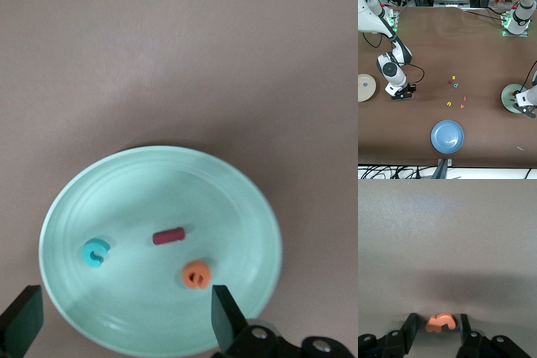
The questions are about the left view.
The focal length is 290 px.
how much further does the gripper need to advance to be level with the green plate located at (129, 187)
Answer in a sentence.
For the fingertips to be even with the green plate located at (129, 187), the arm must advance 3.1 inches.

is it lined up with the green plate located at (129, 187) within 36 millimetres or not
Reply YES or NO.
NO.

